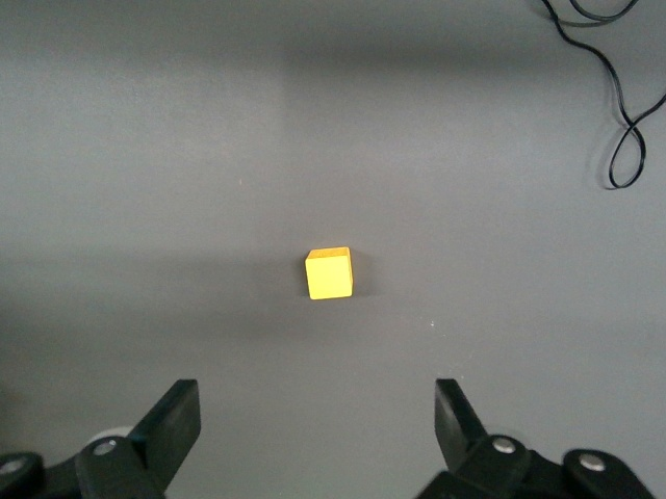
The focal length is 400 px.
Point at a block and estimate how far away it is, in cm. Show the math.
Pixel: (329, 264)
Edge pixels: (327, 249), (331, 298)
Span in the image = √((331 − 327)² + (298 − 249)²) = 49 px
Real span ≈ 6.1 cm
Depth = focal length × real span ÷ span in the image = 400 × 6.1 ÷ 49 = 49.8 cm
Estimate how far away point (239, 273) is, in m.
0.54
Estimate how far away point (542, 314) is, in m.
0.52
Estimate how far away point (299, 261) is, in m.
0.53
